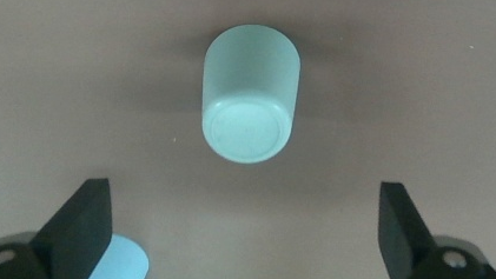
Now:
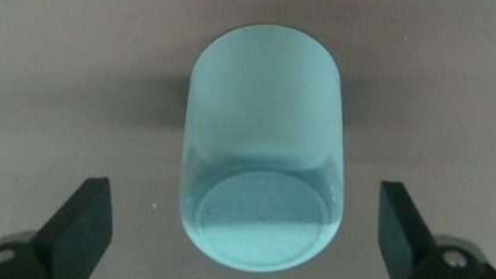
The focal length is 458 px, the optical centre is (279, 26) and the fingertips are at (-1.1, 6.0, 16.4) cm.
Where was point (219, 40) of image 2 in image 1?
[226, 32]
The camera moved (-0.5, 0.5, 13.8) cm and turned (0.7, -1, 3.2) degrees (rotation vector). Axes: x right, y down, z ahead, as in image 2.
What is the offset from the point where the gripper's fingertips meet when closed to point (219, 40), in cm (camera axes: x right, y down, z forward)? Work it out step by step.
In image 1: (226, 32)
Lens distortion: small, but the point shifts too little to triangulate reliably
Depth by eye ≈ 21.4 cm
Right of the camera = (x − centre x) × depth / focal length = (219 − 279) × 21.4 / 458 = -2.8 cm
Down from the camera = (y − centre y) × depth / focal length = (40 − 26) × 21.4 / 458 = 0.7 cm
From the fingertips = (right, down, depth) − fingertips = (-2.8, 0.7, 21.4) − (-1.1, 6.0, 16.4) = (-1.7, -5.3, 5.0) cm
If I closed now, would that point be between the fingertips? no
